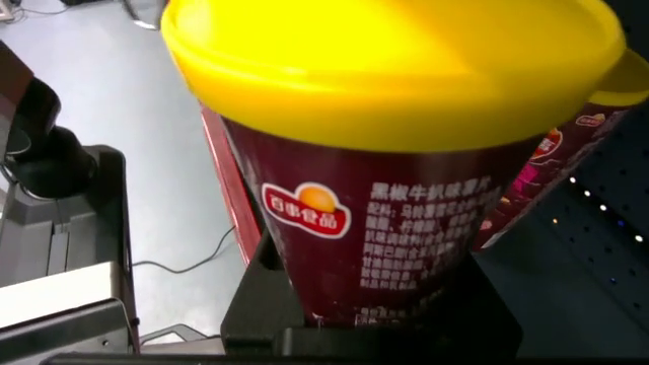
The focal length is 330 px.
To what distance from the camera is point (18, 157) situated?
15.53 inches

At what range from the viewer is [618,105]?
18.5cm

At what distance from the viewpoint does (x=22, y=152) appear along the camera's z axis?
1.265 feet

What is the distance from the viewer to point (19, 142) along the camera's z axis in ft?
1.215

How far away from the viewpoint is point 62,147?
42.1 centimetres
